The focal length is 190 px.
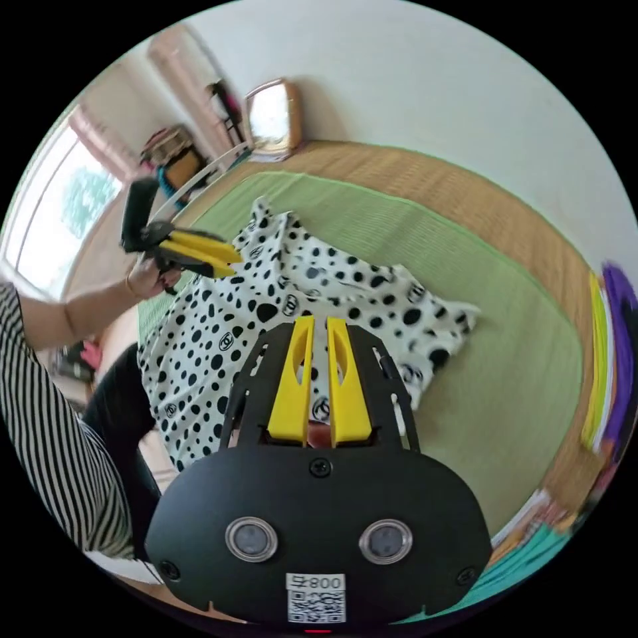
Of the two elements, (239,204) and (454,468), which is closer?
(454,468)

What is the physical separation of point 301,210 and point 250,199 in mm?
221

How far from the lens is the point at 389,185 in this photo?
328 millimetres

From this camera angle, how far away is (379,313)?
24.4 centimetres

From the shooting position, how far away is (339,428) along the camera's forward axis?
0.200ft

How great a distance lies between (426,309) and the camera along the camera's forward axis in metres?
0.211

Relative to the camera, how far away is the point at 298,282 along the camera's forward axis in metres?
0.298

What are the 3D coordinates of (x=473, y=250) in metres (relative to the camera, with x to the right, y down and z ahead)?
(0.259, -0.123, 0.232)

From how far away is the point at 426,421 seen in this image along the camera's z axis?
18.2cm

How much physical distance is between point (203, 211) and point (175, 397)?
0.652 metres

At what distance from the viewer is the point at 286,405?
0.222ft

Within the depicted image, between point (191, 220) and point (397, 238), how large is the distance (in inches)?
28.59

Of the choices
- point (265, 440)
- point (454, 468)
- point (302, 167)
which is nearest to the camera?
point (265, 440)

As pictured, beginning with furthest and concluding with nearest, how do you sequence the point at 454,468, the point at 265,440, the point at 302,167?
the point at 302,167 → the point at 454,468 → the point at 265,440

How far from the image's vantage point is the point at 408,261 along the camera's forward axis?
0.258m

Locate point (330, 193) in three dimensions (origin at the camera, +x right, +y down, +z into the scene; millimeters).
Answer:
(29, -295, 362)

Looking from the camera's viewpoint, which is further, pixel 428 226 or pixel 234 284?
pixel 234 284

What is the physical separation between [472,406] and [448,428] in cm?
4.2

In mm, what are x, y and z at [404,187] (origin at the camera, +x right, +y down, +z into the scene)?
(188, -297, 315)

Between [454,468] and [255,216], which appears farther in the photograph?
[255,216]

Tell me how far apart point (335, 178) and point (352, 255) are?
0.280m

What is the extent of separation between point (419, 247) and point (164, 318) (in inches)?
21.66

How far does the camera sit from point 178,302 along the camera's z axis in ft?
1.193
